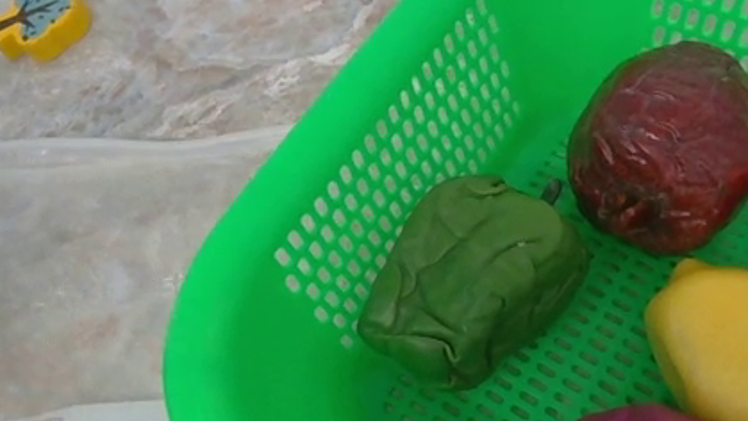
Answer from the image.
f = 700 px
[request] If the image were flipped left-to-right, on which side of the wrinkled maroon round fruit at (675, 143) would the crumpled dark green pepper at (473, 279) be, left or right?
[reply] right
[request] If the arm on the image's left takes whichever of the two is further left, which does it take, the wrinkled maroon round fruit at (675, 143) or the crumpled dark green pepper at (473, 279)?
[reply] the crumpled dark green pepper
